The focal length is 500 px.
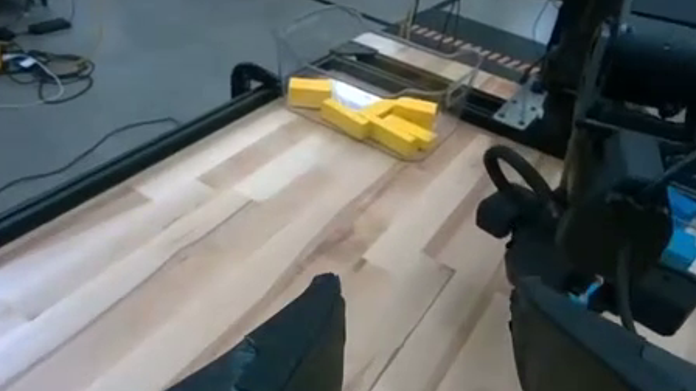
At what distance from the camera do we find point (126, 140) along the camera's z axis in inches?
84.11

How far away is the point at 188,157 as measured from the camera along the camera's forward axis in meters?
0.62

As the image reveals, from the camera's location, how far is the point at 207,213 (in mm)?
545

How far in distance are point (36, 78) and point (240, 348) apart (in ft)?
9.33

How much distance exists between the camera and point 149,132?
2.19m

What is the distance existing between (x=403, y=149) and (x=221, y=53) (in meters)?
2.44

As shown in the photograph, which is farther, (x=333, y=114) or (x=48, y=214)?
(x=333, y=114)

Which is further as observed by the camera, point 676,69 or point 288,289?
point 288,289

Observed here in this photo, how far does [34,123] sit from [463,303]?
224.6 centimetres

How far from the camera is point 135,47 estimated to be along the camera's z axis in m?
2.82

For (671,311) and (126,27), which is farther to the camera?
(126,27)

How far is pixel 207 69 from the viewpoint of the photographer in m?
2.70

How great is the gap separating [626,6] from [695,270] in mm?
359

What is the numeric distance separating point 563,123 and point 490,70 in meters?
0.24

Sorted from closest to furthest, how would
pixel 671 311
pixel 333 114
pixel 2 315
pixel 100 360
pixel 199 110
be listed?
pixel 671 311
pixel 100 360
pixel 2 315
pixel 333 114
pixel 199 110

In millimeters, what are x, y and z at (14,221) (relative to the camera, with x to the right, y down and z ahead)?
(-316, 25, 498)

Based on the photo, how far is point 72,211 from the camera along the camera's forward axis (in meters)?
0.53

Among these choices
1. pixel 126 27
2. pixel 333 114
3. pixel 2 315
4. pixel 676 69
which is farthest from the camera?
pixel 126 27

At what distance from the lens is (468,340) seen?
1.443 feet

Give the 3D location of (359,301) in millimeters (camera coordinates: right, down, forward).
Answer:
(12, 99, 465)

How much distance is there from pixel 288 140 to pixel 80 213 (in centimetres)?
25.4

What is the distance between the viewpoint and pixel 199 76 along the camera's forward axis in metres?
2.61

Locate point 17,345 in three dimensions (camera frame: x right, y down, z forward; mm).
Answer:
(-260, 119, 410)
